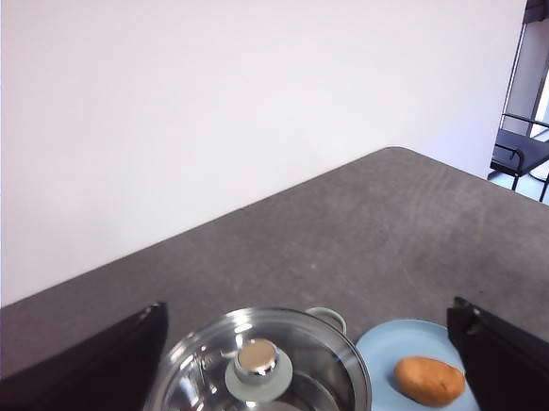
Okay, so there's the potato at (426, 379). Is the lid at (267, 381) closer to the camera than that, or farther?
Answer: farther
Which way — right or left — should the gripper move to line up with the potato at (426, 379)?
Answer: right
which way do i move the gripper sideways to get away from the lid at (267, 381)?
Answer: right
